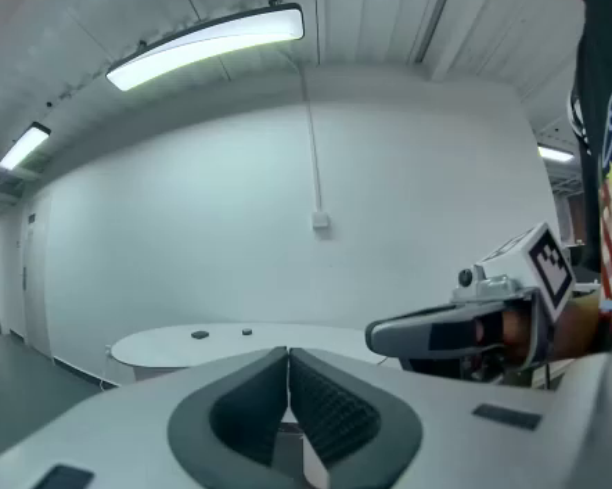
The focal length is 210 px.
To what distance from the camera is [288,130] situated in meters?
1.285

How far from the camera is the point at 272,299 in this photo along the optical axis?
1194 mm

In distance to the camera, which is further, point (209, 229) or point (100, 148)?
point (100, 148)

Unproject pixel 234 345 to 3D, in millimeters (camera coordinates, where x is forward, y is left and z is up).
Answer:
(836, 308, -449)

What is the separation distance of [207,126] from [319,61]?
1.000 m

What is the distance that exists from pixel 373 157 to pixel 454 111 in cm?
81.0

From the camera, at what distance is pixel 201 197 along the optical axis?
1.280 meters

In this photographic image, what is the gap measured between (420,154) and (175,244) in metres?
1.729

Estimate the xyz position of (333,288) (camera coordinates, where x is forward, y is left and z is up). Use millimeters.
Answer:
(1180, -156, -253)

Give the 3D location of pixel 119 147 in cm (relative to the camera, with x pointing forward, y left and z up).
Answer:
(138.9, 168.8, 90.5)

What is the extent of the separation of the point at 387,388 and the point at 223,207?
1.353 meters

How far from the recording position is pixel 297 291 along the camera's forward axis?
3.907ft

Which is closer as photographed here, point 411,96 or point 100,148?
point 411,96

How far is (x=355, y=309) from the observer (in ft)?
3.810

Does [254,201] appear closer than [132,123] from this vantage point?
Yes

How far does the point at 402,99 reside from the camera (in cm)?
126.1

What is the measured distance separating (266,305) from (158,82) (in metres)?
1.947

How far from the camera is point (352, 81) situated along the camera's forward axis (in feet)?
4.253

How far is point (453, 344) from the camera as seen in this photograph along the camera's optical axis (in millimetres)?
128

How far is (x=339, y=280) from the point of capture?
3.878 feet

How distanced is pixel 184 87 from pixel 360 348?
7.246 ft
